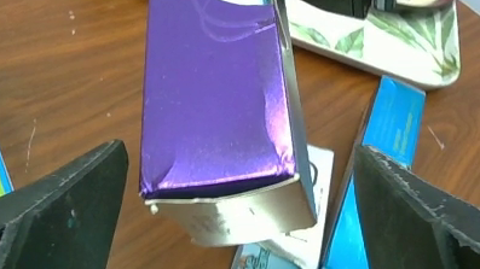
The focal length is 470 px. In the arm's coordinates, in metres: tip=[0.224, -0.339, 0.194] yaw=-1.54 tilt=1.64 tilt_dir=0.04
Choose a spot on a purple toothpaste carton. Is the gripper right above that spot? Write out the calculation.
Purple toothpaste carton: pixel (224, 165)
Going straight down, the gripper lands at: (239, 159)
Gap right in the picture ≈ -0.008 m
Gap up in the picture ≈ -0.021 m
Picture right, in the arm's axes = (cos(yaw), sin(yaw)) = (cos(-1.54), sin(-1.54)) = (0.031, -1.000)
Picture up, in the arm's axes = (-sin(yaw), cos(yaw)) = (1.000, 0.031)
Move = gap right · picture right + gap up · picture up = -0.008 · (0.031, -1.000) + (-0.021) · (1.000, 0.031) = (-0.021, 0.007) m
Target = tip + move = (0.224, -0.339) + (-0.021, 0.007) = (0.203, -0.332) m
Length of the move = √((-0.021)² + 0.007²) = 0.022 m
Lined up (within 0.02 m)? 0.022 ≥ 0.02, so no
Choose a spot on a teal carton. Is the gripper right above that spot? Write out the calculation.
Teal carton: pixel (391, 127)
Going straight down, the gripper lands at: (239, 159)
Gap right in the picture ≈ 0.135 m
Gap up in the picture ≈ 0.141 m
Picture right, in the arm's axes = (cos(yaw), sin(yaw)) = (cos(-1.54), sin(-1.54)) = (0.031, -1.000)
Picture up, in the arm's axes = (-sin(yaw), cos(yaw)) = (1.000, 0.031)
Move = gap right · picture right + gap up · picture up = 0.135 · (0.031, -1.000) + 0.141 · (1.000, 0.031) = (0.145, -0.131) m
Target = tip + move = (0.224, -0.339) + (0.145, -0.131) = (0.369, -0.470) m
Length of the move = √(0.145² + (-0.131)²) = 0.195 m
Lined up (within 0.02 m)? 0.195 ≥ 0.02, so no
